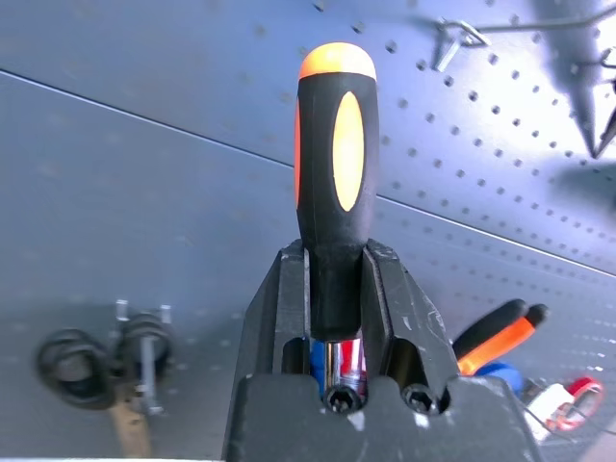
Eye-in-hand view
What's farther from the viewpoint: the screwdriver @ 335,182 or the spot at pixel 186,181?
The spot at pixel 186,181.
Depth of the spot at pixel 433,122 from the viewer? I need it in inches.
10.2 in.
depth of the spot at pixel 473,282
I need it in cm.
35.4 cm.
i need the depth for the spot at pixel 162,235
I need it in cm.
22.6 cm.
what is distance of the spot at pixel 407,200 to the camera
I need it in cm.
28.0 cm.
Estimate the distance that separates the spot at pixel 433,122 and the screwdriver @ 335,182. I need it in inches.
7.0 in.
